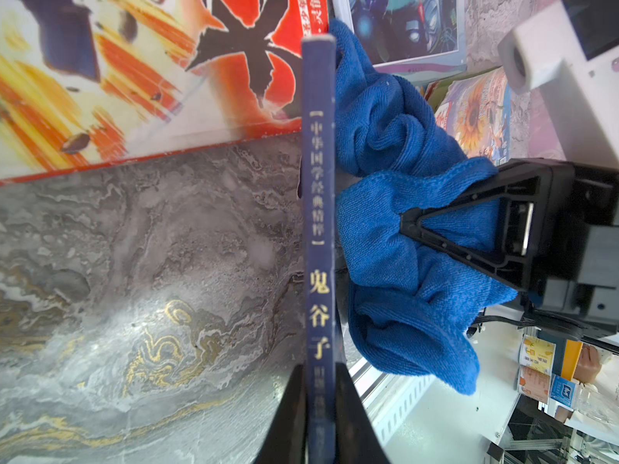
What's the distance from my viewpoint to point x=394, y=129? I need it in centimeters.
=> 14.7 centimeters from the camera.
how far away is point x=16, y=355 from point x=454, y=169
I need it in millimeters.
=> I get 215 millimeters.
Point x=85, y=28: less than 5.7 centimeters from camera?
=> No
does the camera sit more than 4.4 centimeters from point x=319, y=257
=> Yes
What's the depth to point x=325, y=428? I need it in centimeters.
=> Estimated at 7.6 centimeters.
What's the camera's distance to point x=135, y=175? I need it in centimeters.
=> 12.6 centimeters or so.
